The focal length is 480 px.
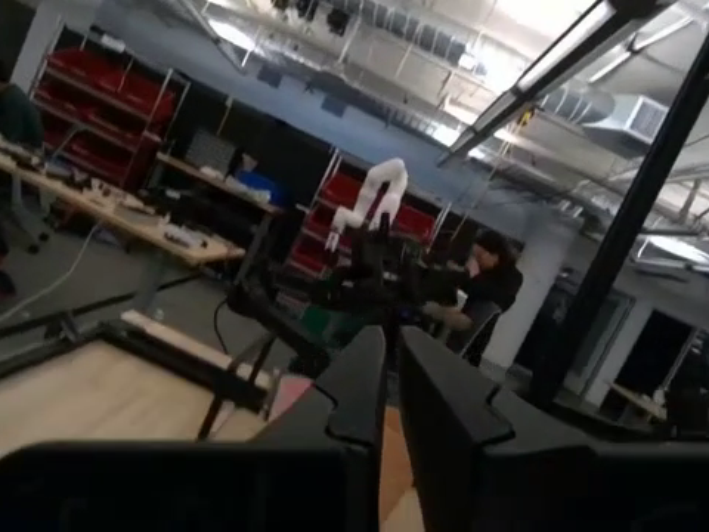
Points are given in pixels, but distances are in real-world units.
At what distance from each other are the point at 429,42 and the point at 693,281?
3.481 meters

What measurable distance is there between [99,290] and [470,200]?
11.111ft

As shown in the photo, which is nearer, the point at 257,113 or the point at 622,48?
the point at 622,48

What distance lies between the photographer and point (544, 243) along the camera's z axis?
4886 mm

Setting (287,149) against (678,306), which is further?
(678,306)

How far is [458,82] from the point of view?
13.433ft

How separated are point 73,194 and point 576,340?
203.4cm

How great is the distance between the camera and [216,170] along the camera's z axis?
408.5 centimetres

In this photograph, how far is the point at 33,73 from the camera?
4150mm

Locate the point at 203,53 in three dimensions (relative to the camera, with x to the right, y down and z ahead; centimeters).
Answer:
(-140.7, -196.9, 444.5)

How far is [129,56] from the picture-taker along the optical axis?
4126 millimetres

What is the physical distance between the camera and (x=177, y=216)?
235.7 cm

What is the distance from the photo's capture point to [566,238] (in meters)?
4.911

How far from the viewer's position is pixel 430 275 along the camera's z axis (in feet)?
2.300

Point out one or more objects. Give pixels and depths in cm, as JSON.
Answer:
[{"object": "table", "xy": [217, 183], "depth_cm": 386.2}]

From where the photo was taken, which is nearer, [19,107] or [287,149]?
[19,107]

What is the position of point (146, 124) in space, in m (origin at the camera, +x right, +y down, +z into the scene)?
(-1.749, -1.188, 4.027)

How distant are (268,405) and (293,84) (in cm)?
422.8
